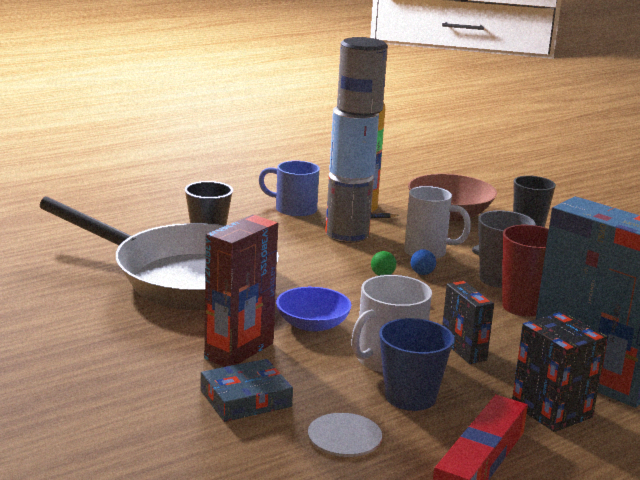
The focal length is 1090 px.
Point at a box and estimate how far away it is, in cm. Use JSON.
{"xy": [246, 389], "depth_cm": 129.9}
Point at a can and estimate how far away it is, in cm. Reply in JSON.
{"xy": [362, 76], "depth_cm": 168.0}
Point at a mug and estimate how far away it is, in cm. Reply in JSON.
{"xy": [294, 187], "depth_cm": 187.6}
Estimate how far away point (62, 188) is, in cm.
196.0
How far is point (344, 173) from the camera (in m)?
1.750
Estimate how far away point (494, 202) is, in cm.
201.0
